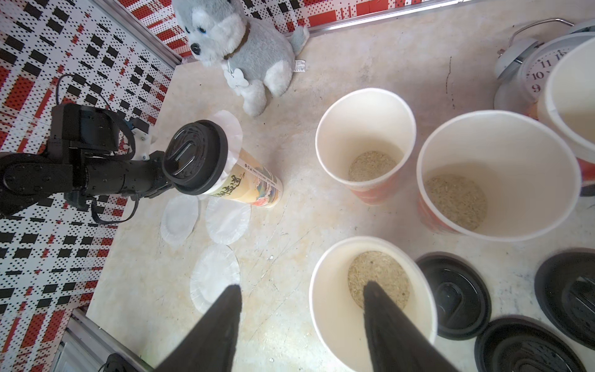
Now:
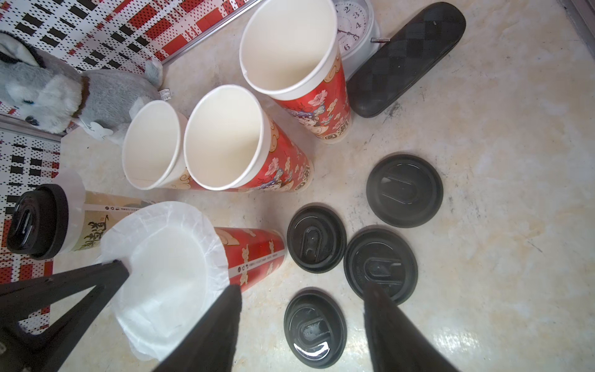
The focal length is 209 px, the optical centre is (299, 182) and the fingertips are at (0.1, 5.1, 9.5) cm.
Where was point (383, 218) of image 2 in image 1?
[556, 320]
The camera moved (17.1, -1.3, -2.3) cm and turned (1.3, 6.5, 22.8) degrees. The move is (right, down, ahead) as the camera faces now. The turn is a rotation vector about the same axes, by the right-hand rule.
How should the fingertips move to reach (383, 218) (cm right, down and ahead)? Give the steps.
Same point in image 1: (556, 320)
Lens distortion: small
Corrected for the turn = (556, 320) rotated by (-1.3, -6.5, -22.8) degrees = (534, 215)
Parallax in x = 534 - 383 = 151 px
Pixels from centre = 534 - 299 = 235 px
Depth = (focal length * move right - pixels from centre * move ahead) / parallax = (209 * 17.1 - 235 * (-2.3)) / 151 = (3573.9 - (-540.5)) / 151 = 4114.4 / 151 = 27.2 cm
Right of the camera ≈ 10.9 cm
Down from the camera ≈ 4.4 cm
Offset = (right, down, depth) - fingertips = (10.9, 4.4, 27.2) - (0.1, 5.1, 9.5) = (10.8, -0.7, 17.7) cm
Between the fingers? no
